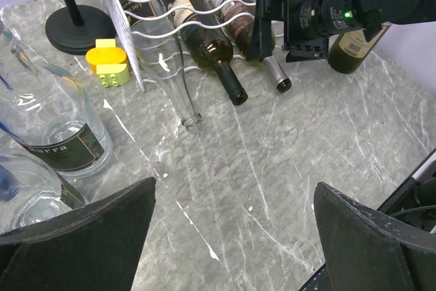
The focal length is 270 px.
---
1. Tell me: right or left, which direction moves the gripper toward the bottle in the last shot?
left
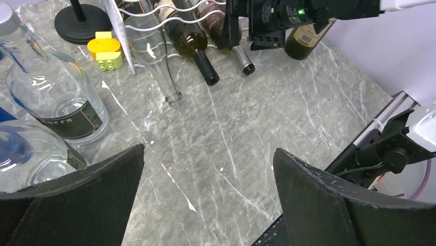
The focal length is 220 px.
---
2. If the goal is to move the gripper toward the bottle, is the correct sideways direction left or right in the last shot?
left
